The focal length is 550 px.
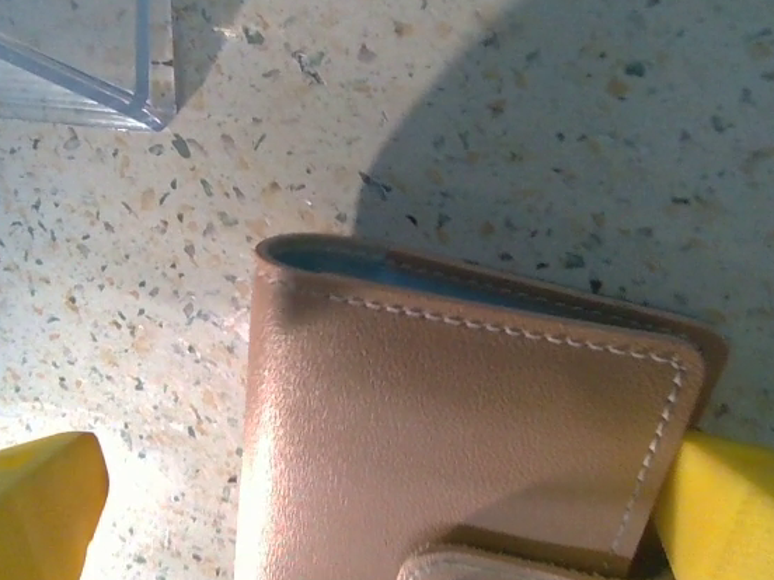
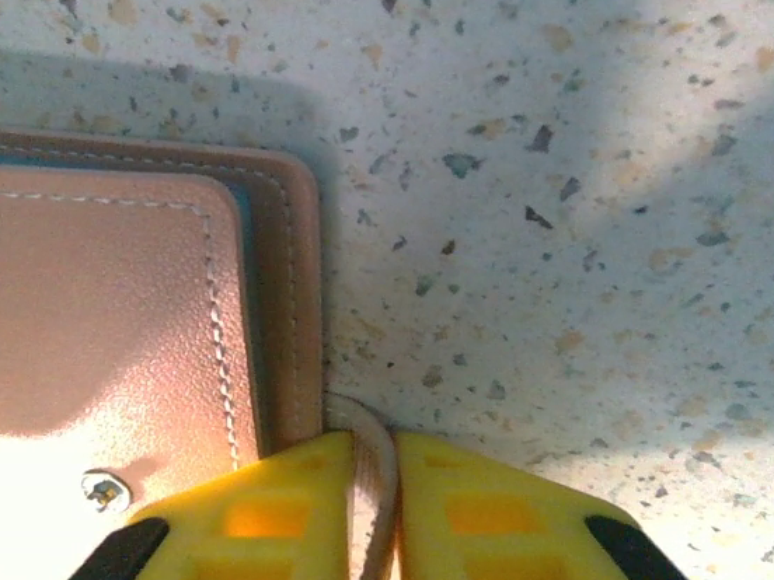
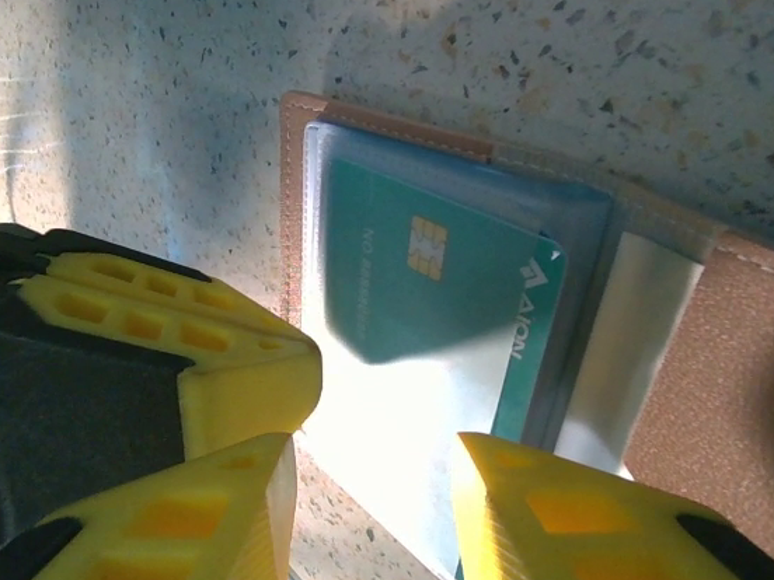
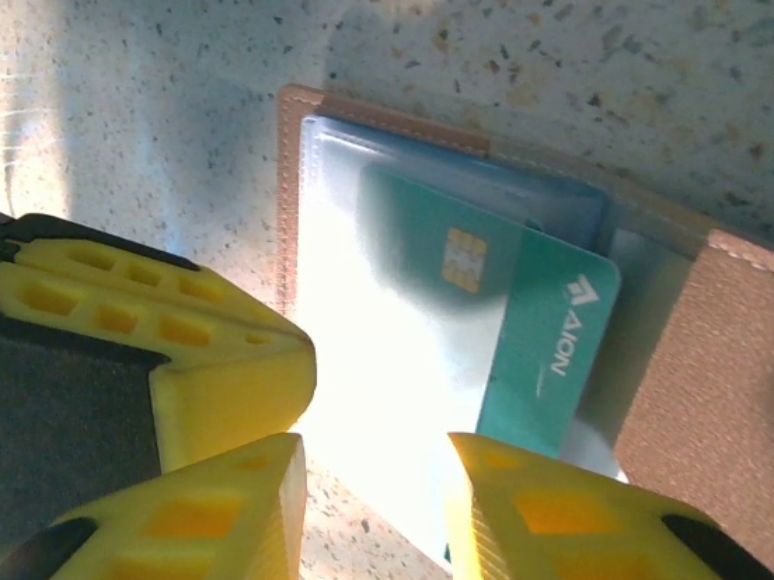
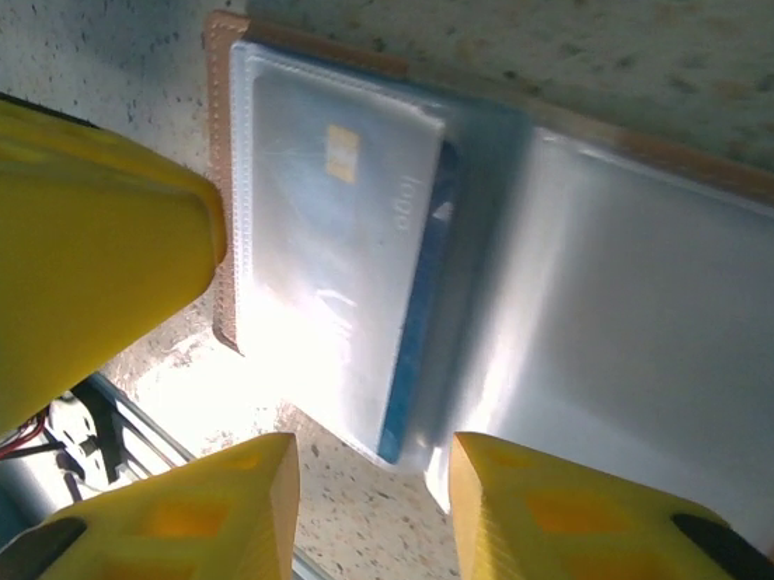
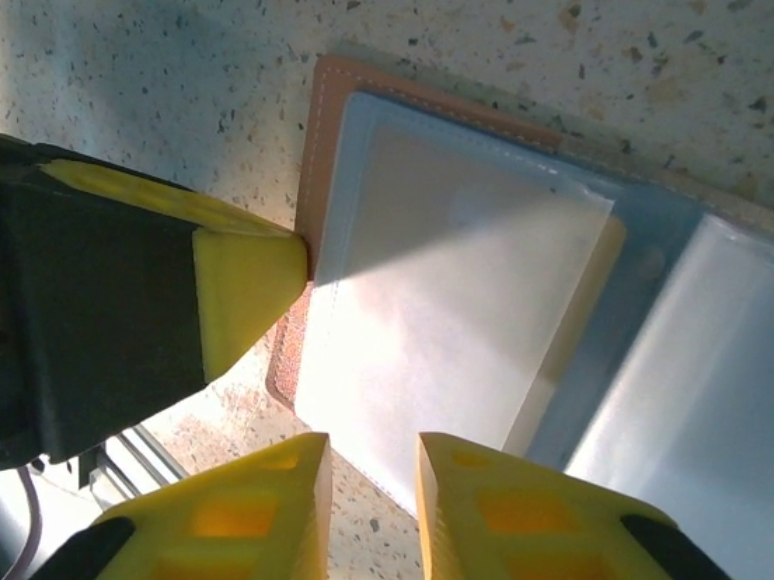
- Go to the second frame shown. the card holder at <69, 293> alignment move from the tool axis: Left: 4.3cm, up: 3.3cm
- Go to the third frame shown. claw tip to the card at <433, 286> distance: 3.3cm
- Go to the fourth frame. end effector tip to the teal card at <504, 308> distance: 3.4cm
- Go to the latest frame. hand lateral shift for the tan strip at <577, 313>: Right: 3.7cm
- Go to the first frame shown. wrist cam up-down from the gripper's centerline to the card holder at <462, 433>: Up: 0.9cm
